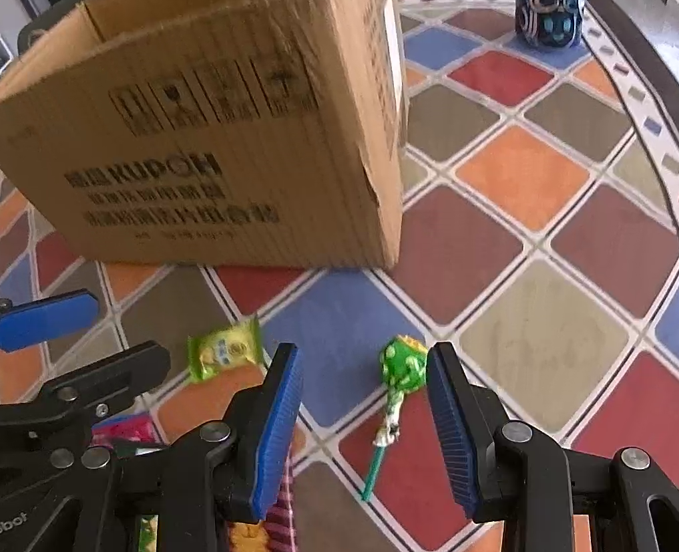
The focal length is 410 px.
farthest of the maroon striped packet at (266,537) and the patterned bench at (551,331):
patterned bench
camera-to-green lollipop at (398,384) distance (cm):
17
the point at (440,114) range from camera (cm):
27
